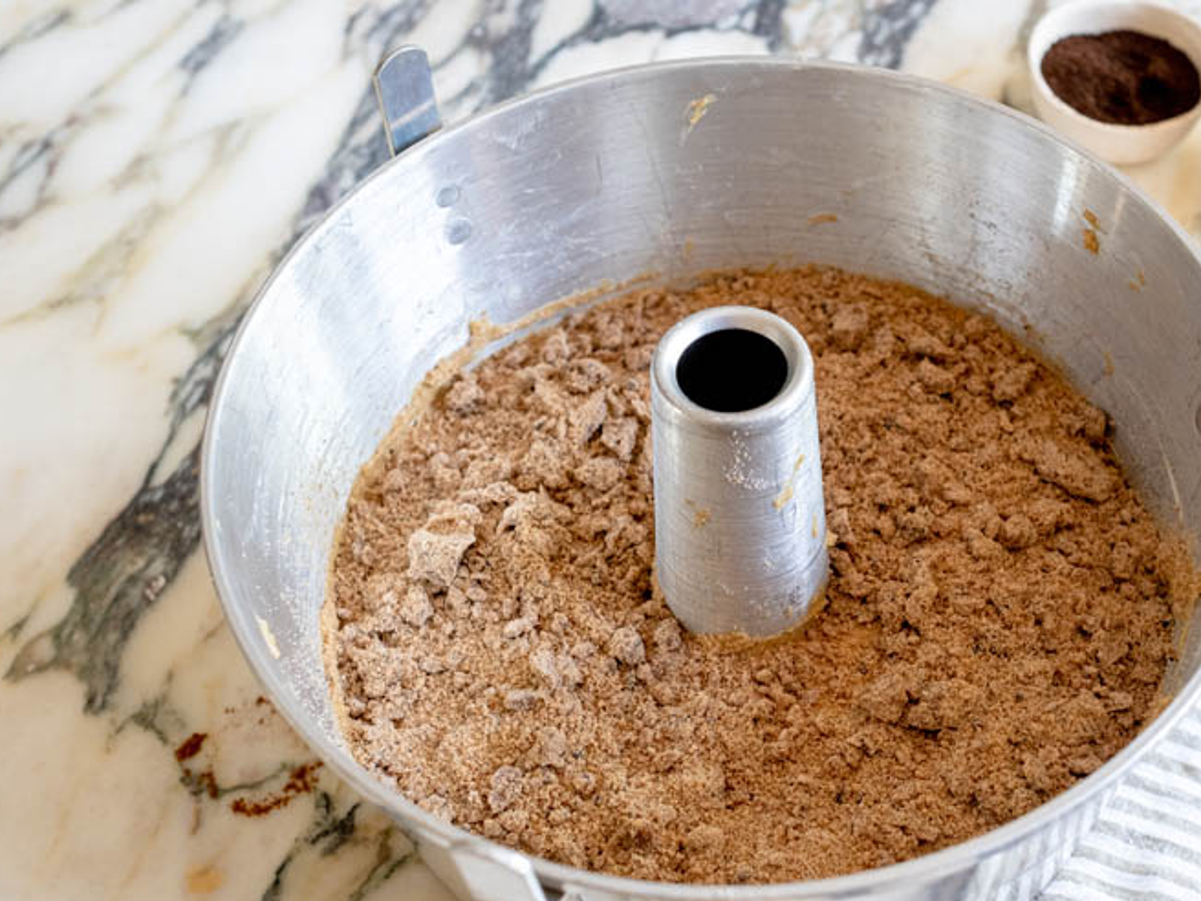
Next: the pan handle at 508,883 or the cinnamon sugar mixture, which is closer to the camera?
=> Going with the pan handle.
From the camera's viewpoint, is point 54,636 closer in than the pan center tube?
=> no
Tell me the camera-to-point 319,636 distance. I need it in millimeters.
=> 558 mm, roughly.
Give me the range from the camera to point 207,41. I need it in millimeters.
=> I'd say 744 mm.
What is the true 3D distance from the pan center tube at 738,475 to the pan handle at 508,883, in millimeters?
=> Roughly 113 mm.
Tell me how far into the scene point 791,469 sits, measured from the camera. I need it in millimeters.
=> Roughly 529 mm from the viewpoint.
